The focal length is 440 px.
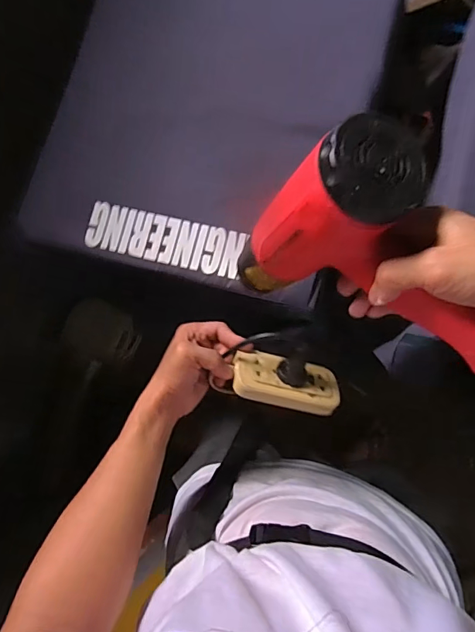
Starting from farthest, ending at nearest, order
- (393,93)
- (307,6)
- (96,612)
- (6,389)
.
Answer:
(393,93), (6,389), (307,6), (96,612)

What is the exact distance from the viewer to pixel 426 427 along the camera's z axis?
1.315 m

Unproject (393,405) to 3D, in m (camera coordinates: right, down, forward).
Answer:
(0.466, 0.267, 1.344)

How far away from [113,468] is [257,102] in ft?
1.661

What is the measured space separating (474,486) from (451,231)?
1273 millimetres

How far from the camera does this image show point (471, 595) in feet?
4.169

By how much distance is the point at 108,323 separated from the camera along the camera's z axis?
138.1 cm

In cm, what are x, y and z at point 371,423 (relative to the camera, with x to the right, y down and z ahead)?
(40.8, 32.8, 137.3)

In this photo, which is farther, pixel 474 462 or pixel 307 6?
pixel 474 462

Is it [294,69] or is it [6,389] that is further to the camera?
[6,389]

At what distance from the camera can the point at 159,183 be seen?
0.605m

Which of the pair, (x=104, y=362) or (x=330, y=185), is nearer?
(x=330, y=185)

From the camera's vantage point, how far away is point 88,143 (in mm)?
626

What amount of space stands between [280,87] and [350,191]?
0.423m

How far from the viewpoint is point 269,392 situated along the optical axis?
0.477 m

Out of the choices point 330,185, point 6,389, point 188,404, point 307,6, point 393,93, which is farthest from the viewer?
point 393,93

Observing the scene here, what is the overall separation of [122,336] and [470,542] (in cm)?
117.5

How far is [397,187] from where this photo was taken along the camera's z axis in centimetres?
27.4

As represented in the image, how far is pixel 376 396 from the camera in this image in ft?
4.468

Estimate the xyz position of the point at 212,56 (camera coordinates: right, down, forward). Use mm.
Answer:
(-35, -363, 608)

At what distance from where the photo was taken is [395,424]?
134.7cm

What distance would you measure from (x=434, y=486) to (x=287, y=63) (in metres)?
1.208

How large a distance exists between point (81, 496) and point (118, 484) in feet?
0.116
